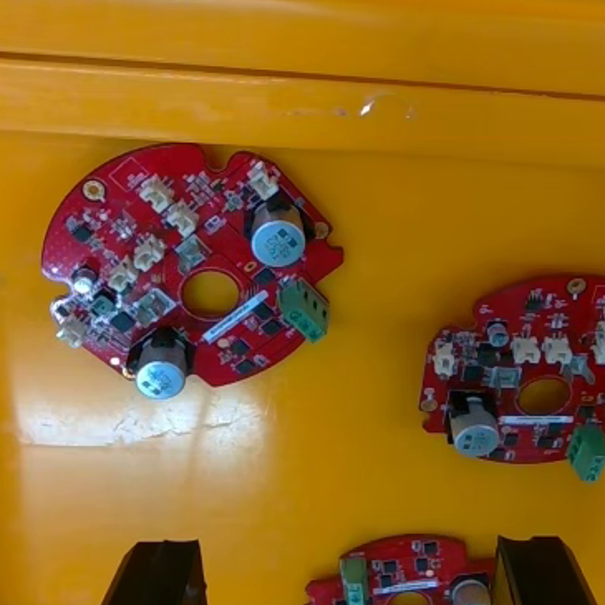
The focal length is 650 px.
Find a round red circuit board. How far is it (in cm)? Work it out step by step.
Location: (136, 208)
Edges: (43, 246), (319, 278)
Span in the image = sqrt((319 - 43)**2 + (278 - 246)**2) = 278 px
True span ~ 8.7 cm
Distance = focal length * true span / span in the image = 650 * 8.7 / 278 = 20.3 cm
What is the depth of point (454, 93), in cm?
13.8
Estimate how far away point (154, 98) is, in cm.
13.5
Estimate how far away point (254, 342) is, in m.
0.228
